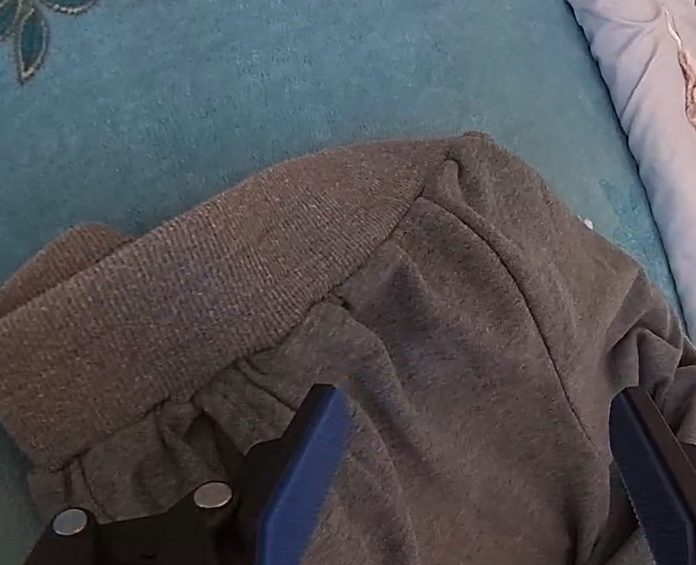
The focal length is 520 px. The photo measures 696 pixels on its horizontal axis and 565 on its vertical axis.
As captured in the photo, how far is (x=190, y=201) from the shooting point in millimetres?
180

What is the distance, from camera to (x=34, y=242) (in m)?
0.14

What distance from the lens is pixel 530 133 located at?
0.30 metres

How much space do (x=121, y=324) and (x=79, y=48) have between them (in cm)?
10.9

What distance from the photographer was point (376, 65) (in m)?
0.24

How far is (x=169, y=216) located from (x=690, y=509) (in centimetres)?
17.0

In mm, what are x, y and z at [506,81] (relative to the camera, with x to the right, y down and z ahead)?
(96, -128, 300)

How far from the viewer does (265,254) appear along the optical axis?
0.14m

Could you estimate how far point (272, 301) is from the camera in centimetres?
13.9

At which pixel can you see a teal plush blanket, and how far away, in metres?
(262, 16), 0.204 metres

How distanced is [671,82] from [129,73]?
1.372 feet

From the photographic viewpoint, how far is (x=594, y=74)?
1.213ft

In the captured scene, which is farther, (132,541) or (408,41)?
(408,41)

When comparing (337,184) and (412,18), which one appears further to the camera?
(412,18)

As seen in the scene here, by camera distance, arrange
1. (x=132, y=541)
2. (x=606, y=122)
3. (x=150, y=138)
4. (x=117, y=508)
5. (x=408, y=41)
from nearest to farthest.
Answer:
(x=132, y=541), (x=117, y=508), (x=150, y=138), (x=408, y=41), (x=606, y=122)

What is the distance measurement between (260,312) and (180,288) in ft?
0.07

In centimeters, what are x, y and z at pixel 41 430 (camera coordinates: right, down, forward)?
(-7.6, 3.5, 10.6)

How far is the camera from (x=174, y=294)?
124mm
